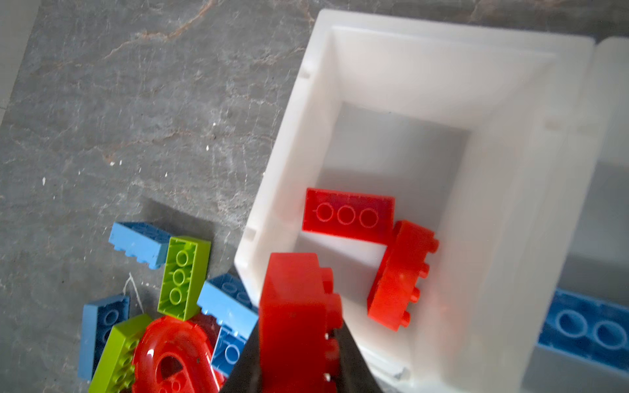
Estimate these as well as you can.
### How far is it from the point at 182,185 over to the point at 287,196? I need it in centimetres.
15.6 centimetres or so.

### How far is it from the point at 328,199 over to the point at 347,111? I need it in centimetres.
7.8 centimetres or so.

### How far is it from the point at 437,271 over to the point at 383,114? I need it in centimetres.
11.5 centimetres or so.

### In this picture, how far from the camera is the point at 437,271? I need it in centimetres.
It's about 13.5 centimetres away.

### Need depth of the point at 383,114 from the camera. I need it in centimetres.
About 17.9 centimetres.

